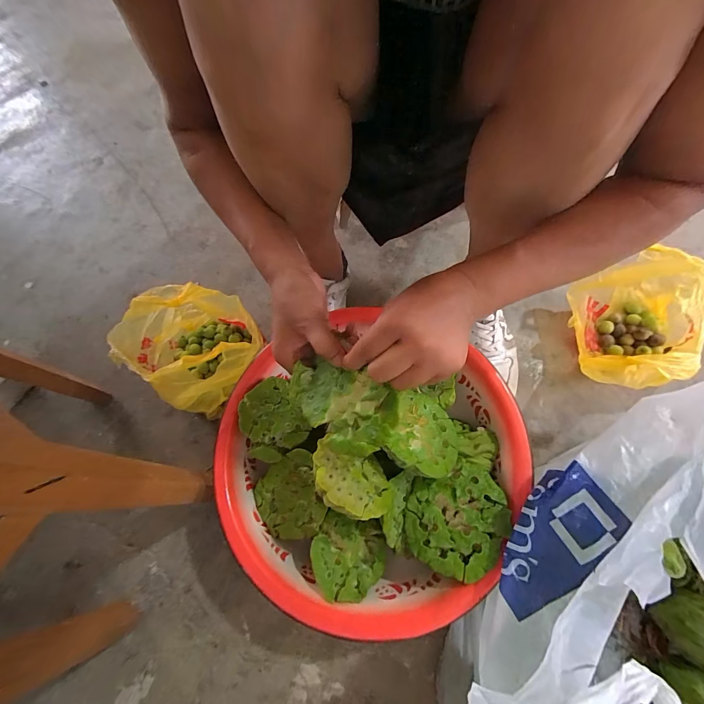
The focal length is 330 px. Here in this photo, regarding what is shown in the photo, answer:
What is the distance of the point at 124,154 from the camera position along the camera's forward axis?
0.747 meters

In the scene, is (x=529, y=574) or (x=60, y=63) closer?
(x=529, y=574)

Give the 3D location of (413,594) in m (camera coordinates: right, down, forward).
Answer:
(0.064, 0.250, 0.337)

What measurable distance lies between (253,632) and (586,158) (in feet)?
1.840

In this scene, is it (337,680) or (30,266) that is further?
(30,266)

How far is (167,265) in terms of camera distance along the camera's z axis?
618mm

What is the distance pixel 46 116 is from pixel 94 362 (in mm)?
739

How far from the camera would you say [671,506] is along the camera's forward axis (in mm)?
237

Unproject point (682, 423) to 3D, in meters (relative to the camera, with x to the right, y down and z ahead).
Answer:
(0.284, 0.062, 0.281)

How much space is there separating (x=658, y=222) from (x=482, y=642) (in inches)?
14.85

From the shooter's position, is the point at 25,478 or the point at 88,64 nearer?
the point at 25,478

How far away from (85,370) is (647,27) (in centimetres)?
70.2

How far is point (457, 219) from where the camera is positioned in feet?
2.098

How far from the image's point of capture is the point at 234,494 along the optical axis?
361mm

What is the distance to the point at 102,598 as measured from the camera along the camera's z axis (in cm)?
41.9

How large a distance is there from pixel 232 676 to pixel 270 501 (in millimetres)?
202

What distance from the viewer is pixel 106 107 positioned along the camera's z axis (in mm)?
813

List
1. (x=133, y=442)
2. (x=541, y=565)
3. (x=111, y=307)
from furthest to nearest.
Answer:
1. (x=111, y=307)
2. (x=133, y=442)
3. (x=541, y=565)

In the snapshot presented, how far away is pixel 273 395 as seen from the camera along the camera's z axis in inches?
15.97

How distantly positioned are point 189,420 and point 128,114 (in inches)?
31.99

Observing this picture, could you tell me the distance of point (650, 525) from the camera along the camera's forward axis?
0.232m

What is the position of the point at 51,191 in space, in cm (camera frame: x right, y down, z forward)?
(-65.4, -35.0, 71.2)

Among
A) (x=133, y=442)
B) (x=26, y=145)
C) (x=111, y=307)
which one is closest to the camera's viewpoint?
(x=133, y=442)
